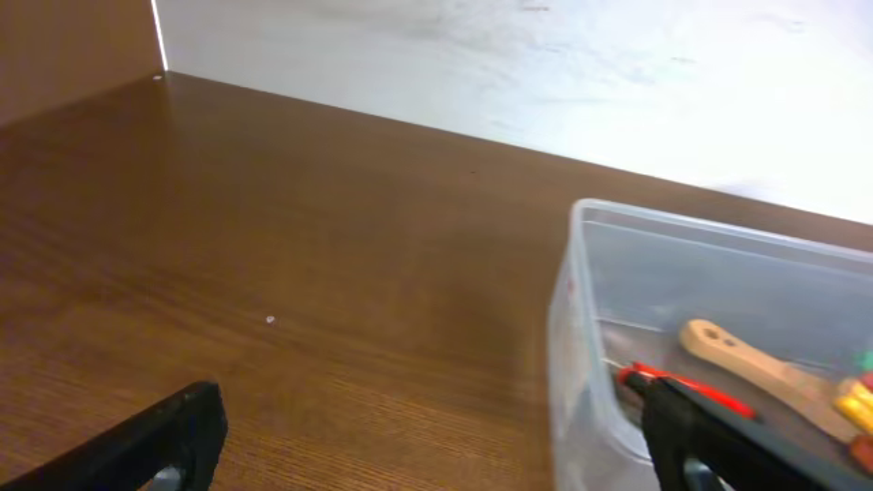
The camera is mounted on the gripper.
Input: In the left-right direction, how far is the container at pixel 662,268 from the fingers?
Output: right: 0.162 metres
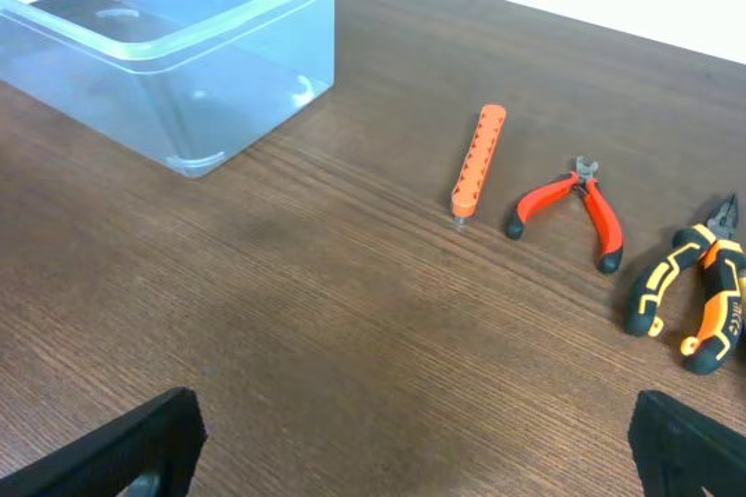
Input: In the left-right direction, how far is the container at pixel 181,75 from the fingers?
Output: left: 0.136 metres
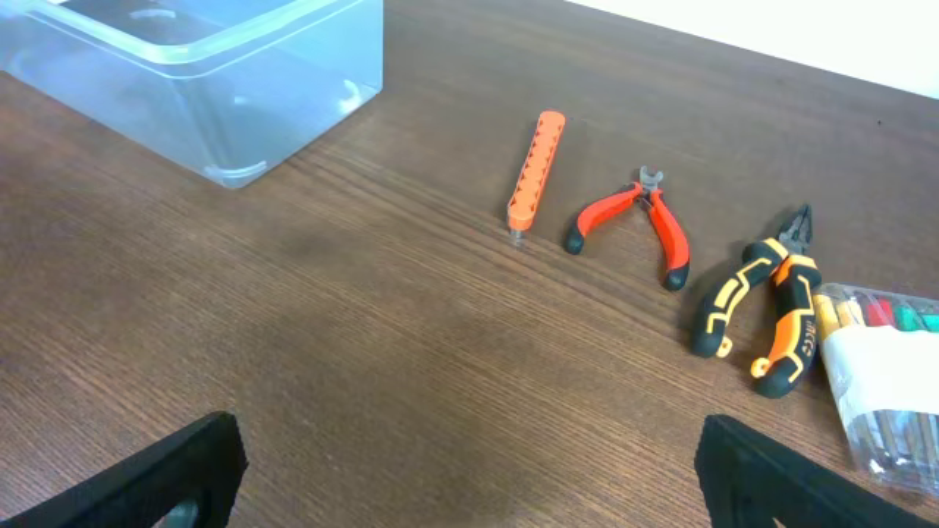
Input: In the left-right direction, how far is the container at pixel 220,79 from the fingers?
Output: left: 0.136 metres
